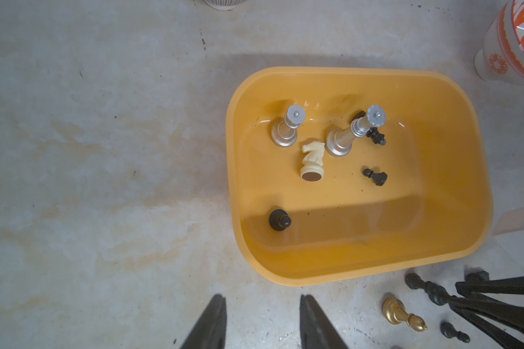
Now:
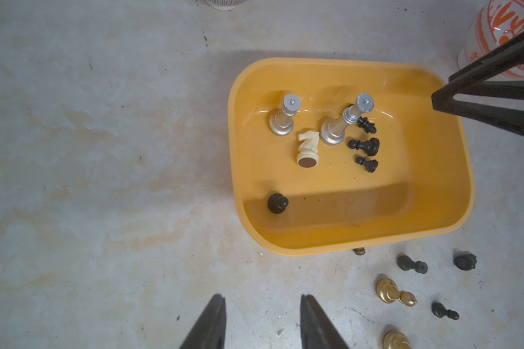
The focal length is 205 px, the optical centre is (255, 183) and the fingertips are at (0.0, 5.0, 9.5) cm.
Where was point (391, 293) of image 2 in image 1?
[399, 315]
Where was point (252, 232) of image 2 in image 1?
[248, 257]
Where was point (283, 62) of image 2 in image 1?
[288, 72]
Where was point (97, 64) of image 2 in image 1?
[87, 71]
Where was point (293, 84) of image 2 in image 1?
[298, 93]
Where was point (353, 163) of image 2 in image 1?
[360, 175]
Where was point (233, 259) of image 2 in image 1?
[232, 279]
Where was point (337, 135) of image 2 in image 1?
[344, 147]
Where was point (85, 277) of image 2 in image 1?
[77, 300]
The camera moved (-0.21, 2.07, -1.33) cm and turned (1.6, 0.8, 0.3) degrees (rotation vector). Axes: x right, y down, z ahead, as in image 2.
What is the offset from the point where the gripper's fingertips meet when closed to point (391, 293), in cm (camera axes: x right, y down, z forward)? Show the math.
In image 1: (399, 315)
Lens distortion: small
Corrected for the turn = (399, 315) rotated by (-1.6, -0.8, -0.3) degrees = (398, 321)
Parallax in y = 321 - 293 = 28 px
Pixels from centre = 321 - 183 = 138 px
Depth = (focal length · move down - pixels from centre · move ahead) / parallax = (205 · 2.07 - 138 · (-1.33)) / 28 = (424.35 - (-183.54)) / 28 = 607.89 / 28 = 21.7 cm
Right of the camera ≈ 14.4 cm
Down from the camera ≈ 10.9 cm
Offset = (right, down, depth) - fingertips = (14.4, 10.9, 21.7) - (0.0, 5.0, 9.5) = (14.4, 5.9, 12.2) cm
Is that point where the fingertips would close? no
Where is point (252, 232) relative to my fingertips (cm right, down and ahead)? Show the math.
In image 1: (248, 257)
Lens distortion: small
Corrected for the turn = (248, 257) rotated by (-1.6, -0.8, -0.3) degrees = (245, 264)
Parallax in y = 264 - 232 = 32 px
Pixels from centre = 264 - 183 = 81 px
Depth = (focal length · move down - pixels from centre · move ahead) / parallax = (205 · 2.07 - 81 · (-1.33)) / 32 = (424.35 - (-107.73)) / 32 = 532.08 / 32 = 16.6 cm
Right of the camera ≈ -0.3 cm
Down from the camera ≈ 3.7 cm
Offset = (right, down, depth) - fingertips = (-0.3, 3.7, 16.6) - (0.0, 5.0, 9.5) = (-0.3, -1.3, 7.1) cm
Is that point where the fingertips would close? no
